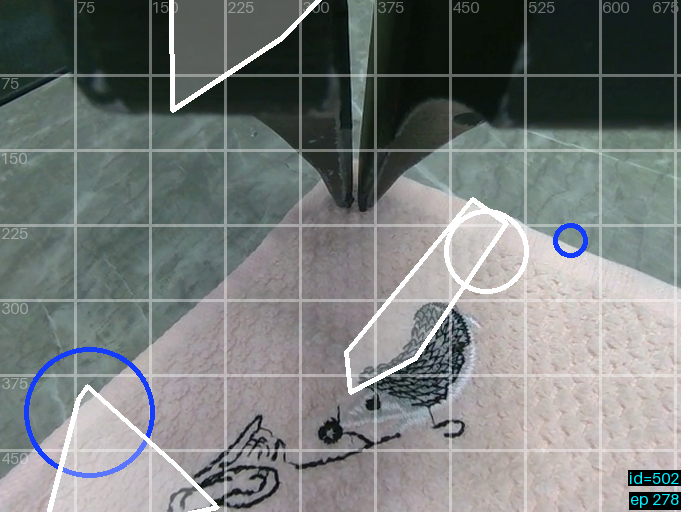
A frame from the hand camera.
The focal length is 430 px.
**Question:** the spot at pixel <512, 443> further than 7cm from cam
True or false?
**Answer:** True

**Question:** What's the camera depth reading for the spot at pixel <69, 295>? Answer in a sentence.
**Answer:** From the look of it, the spot at pixel <69, 295> is 13.7cm from the camera.

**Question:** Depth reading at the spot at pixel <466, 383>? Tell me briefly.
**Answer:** The scene depth at the spot at pixel <466, 383> is 11.0cm.

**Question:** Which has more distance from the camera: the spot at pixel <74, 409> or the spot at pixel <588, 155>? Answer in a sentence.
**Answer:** Of the spot at pixel <588, 155> and the spot at pixel <74, 409>, the more distant from the viewpoint is the spot at pixel <588, 155>.

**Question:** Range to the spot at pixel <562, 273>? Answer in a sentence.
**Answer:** From the viewpoint of this photo, the spot at pixel <562, 273> is 12.7cm away.

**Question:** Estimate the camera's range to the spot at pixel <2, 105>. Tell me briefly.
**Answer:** The depth of the spot at pixel <2, 105> is 20.6cm.

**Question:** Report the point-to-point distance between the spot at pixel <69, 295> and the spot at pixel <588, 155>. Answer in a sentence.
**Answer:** Measured in 3D, the distance from the spot at pixel <69, 295> to the spot at pixel <588, 155> is 18.6cm.

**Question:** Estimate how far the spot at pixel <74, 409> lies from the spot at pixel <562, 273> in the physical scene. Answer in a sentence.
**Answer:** The spot at pixel <562, 273> and the spot at pixel <74, 409> are 14.2cm apart.

